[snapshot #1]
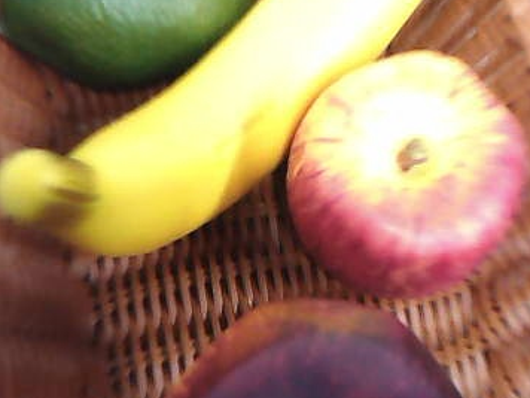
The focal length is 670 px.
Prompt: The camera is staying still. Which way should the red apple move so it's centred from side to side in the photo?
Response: left

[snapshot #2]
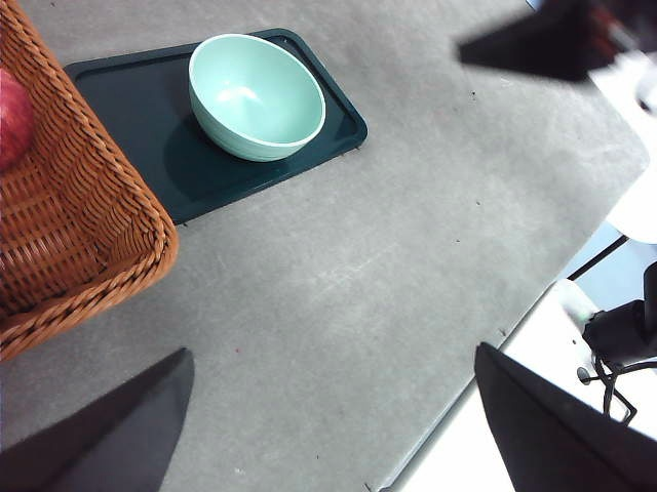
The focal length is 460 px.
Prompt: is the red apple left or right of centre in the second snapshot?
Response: left

